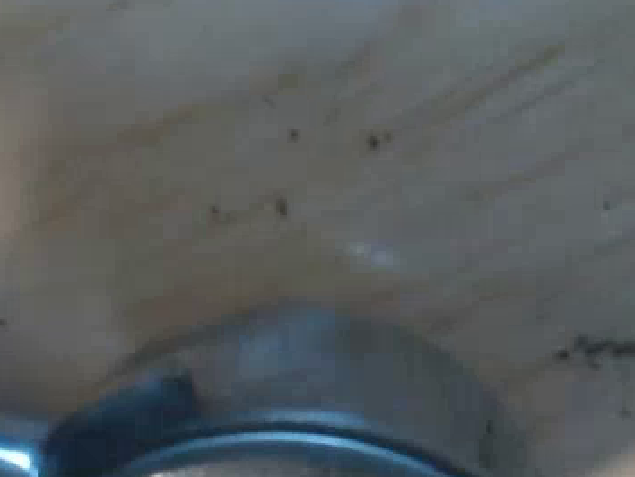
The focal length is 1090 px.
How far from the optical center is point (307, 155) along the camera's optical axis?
11.6cm

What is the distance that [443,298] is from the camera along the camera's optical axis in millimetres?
120

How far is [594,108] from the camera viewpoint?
11.1 centimetres

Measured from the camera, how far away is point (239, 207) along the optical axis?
119mm

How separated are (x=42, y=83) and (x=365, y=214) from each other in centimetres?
3.7

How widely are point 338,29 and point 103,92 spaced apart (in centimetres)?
2.6

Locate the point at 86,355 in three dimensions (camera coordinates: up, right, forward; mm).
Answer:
(-14, -27, 128)

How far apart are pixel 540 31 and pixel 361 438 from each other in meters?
0.044

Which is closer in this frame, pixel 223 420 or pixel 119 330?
pixel 223 420

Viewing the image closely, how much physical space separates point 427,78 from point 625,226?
0.026 metres

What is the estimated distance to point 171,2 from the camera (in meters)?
0.113

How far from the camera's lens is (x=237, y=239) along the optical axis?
0.120 m

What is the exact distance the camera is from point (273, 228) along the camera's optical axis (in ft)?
0.392

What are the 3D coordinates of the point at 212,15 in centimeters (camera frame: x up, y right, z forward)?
(2.2, -1.1, 11.3)

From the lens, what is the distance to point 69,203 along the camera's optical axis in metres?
0.121

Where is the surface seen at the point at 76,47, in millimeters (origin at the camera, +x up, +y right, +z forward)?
(20, -25, 115)

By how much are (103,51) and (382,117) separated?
30 mm

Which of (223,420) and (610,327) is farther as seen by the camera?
(610,327)

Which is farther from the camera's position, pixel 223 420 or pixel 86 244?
pixel 86 244

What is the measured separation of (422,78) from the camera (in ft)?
0.368
